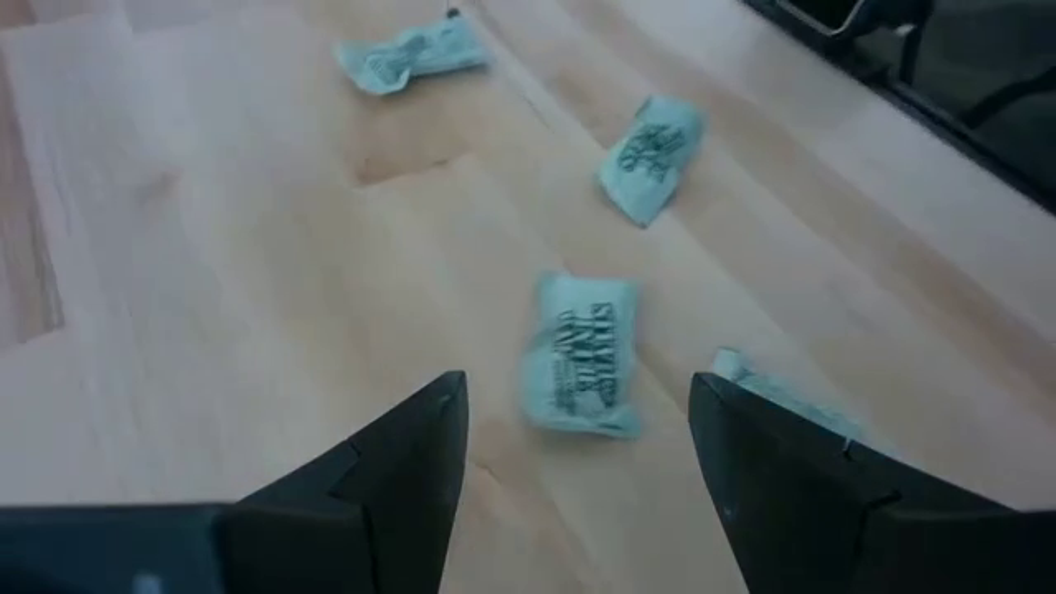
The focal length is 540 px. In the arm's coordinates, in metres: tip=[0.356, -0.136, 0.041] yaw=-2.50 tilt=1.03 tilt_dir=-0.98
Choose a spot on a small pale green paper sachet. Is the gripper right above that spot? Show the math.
Small pale green paper sachet: at (650, 155)
Going straight down, the gripper lands at: (562, 459)
Error right in the image ≈ 0.032 m
Error up in the image ≈ 0.107 m
Image right, in the arm's axes = (cos(yaw), sin(yaw)) = (cos(-2.50), sin(-2.50)) = (-0.801, -0.598)
Image up, in the arm's axes = (-sin(yaw), cos(yaw)) = (0.598, -0.801)
Move = error right × image right + error up × image up = 0.032 × (-0.801, -0.598) + 0.107 × (0.598, -0.801) = (0.038, -0.105) m
New position = tip + move = (0.356, -0.136) + (0.038, -0.105) = (0.394, -0.241) m
Distance to move = √(0.038² + (-0.105)²) = 0.112 m
Lined up (within 0.02 m)? 0.112 ≥ 0.02, so no
